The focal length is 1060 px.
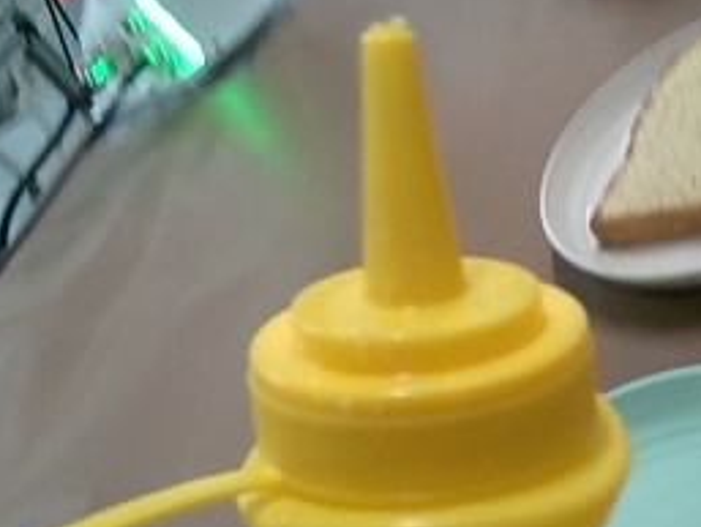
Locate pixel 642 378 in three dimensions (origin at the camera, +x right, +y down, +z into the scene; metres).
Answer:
(0.126, 0.049, 0.443)

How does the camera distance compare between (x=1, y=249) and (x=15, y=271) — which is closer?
(x=15, y=271)

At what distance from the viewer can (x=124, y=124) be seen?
3.679 feet

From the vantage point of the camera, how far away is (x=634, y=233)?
1.623 feet

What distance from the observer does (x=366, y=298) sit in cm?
11.3

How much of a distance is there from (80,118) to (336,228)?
1.713 feet

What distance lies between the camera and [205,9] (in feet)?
3.553

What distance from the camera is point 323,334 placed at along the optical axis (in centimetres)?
10.7

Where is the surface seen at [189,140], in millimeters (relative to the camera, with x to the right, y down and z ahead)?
(-136, -105, 984)

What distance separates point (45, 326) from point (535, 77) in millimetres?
434

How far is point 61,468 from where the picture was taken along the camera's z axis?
69.5 centimetres

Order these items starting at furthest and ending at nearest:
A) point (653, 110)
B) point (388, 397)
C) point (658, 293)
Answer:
point (653, 110), point (658, 293), point (388, 397)

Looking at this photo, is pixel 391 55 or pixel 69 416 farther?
pixel 69 416

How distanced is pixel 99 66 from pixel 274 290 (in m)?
0.503

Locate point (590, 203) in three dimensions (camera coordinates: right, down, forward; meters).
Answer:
(0.124, -0.032, 0.540)

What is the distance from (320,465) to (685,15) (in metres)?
0.597

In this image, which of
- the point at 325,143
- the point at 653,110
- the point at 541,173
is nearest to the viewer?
the point at 653,110

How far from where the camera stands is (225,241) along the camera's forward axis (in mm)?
794

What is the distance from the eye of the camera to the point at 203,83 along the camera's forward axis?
3.524 feet

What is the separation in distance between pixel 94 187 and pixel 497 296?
965mm

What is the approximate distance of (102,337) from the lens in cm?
80.0

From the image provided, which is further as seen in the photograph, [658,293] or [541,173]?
[541,173]

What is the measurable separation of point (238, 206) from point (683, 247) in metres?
0.423
